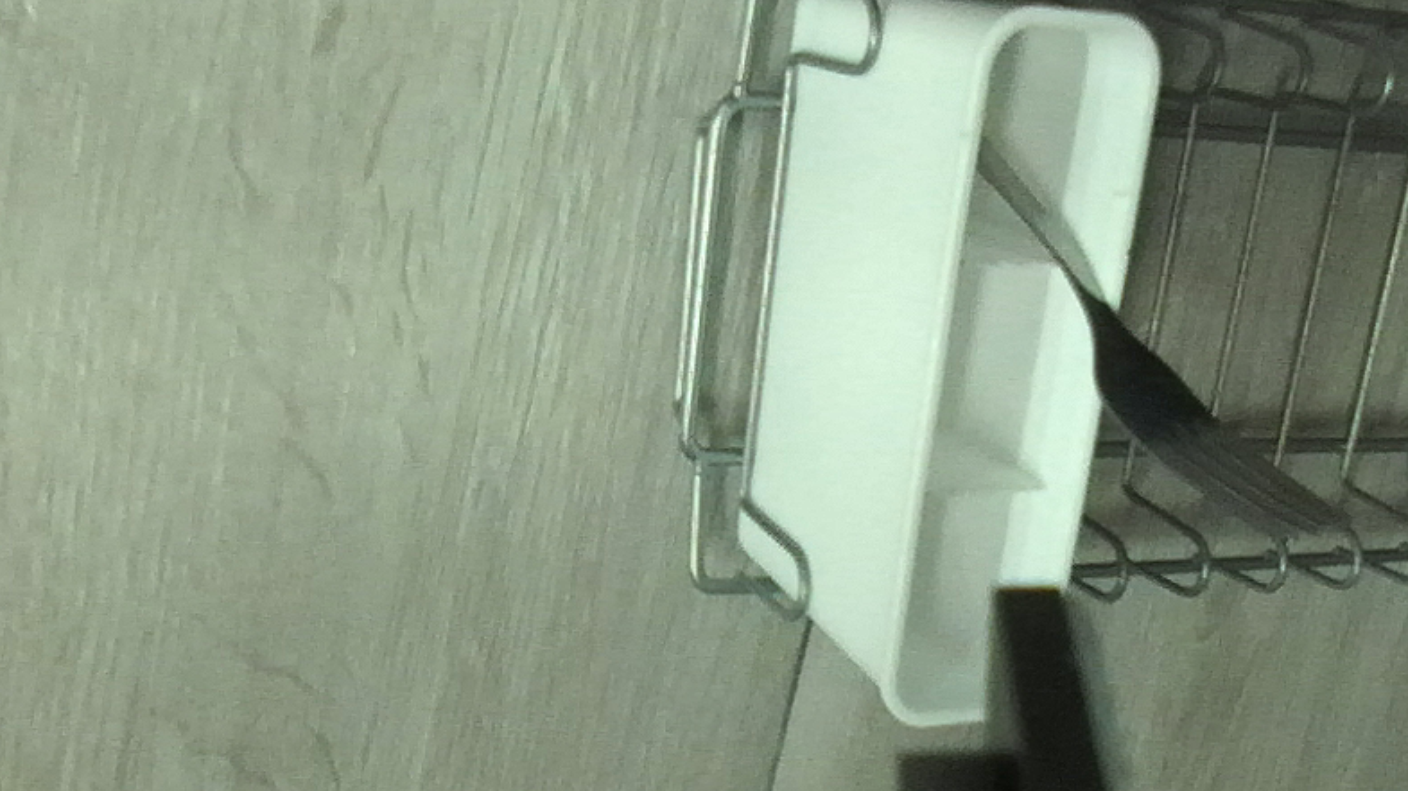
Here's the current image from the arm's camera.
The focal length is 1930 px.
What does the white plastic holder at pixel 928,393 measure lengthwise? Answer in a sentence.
My estimate is 152 mm.
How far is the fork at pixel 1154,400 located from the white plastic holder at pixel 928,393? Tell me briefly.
roughly 47 mm
